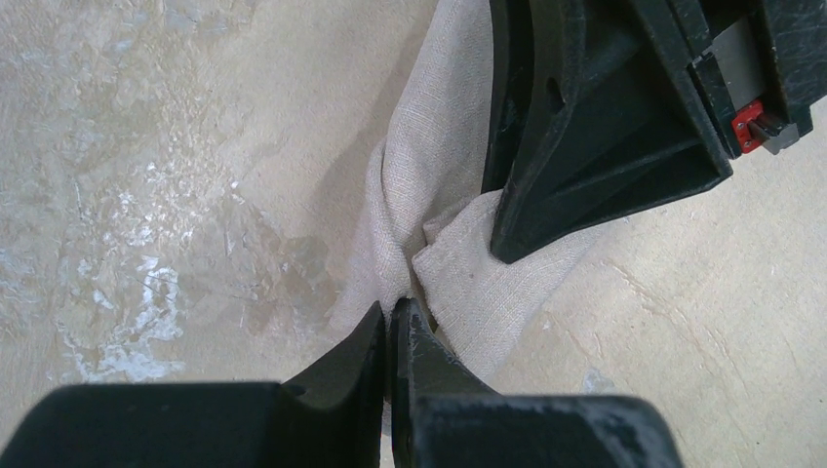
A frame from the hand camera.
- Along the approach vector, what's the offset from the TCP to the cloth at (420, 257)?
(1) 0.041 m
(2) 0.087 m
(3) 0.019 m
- (3) 0.019 m
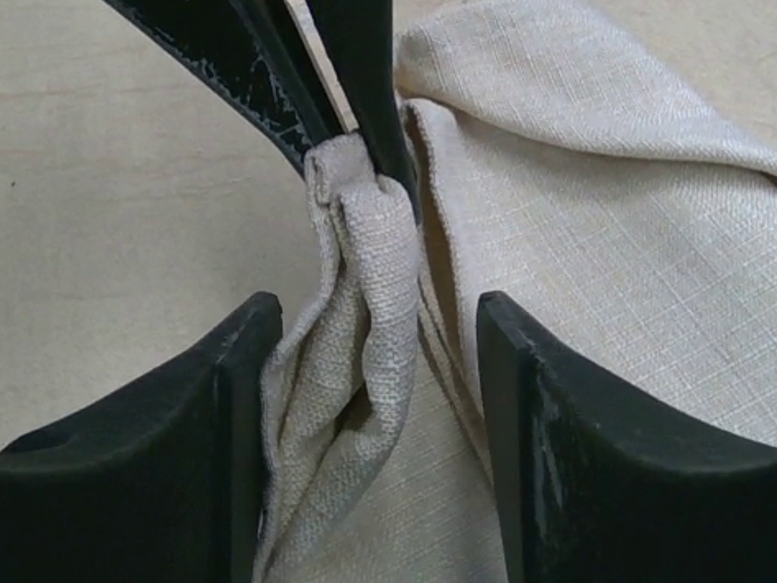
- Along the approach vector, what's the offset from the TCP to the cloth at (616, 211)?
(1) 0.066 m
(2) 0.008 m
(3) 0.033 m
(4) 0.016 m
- (3) 0.033 m
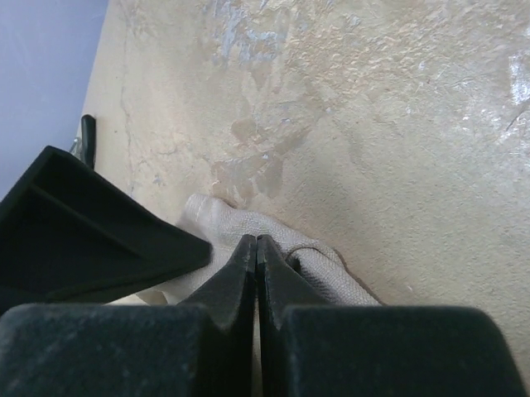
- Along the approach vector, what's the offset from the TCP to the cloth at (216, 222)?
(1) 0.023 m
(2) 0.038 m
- (1) 0.023 m
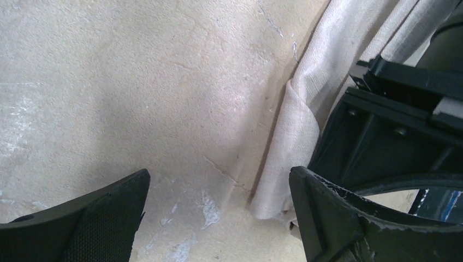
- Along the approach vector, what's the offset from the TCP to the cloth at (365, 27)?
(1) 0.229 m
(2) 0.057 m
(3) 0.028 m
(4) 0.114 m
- (4) 0.114 m
